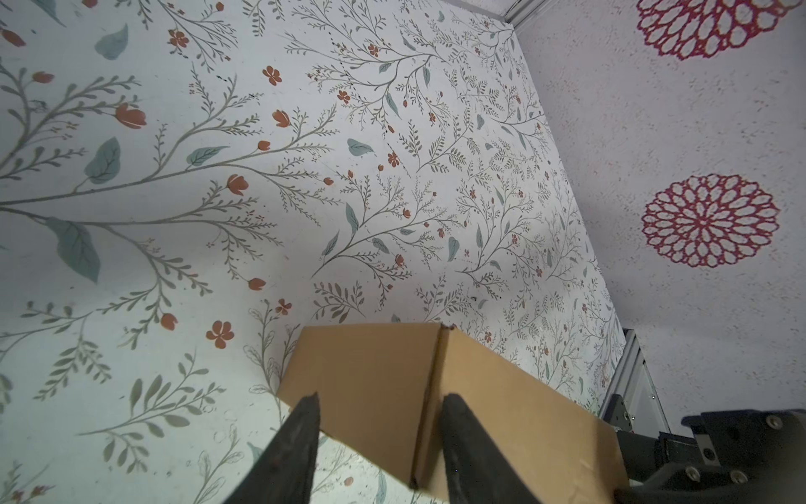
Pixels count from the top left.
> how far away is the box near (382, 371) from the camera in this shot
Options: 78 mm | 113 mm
113 mm
